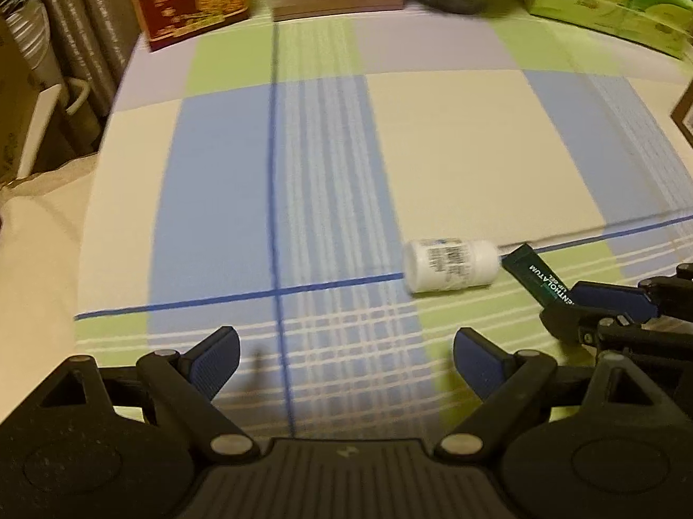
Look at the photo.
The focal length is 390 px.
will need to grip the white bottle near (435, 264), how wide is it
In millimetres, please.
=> 27 millimetres.
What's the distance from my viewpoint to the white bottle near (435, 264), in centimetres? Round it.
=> 19 centimetres.
